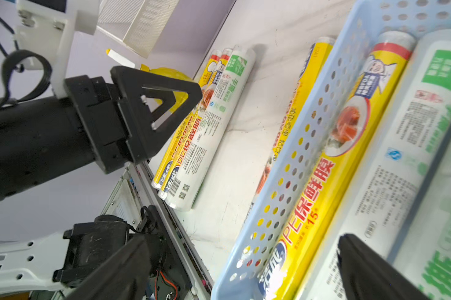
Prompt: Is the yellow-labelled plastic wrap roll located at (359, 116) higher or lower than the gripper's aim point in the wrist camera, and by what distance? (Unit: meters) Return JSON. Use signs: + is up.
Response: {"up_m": 0.004}

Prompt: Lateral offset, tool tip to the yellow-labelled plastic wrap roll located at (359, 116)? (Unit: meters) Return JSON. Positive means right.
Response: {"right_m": 0.121}

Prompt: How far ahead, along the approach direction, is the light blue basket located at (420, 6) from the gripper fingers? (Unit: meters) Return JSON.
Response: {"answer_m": 0.157}

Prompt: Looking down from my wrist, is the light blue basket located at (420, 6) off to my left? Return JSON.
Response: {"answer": false}

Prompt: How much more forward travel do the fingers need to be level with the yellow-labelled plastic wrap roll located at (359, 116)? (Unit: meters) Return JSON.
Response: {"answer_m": 0.135}

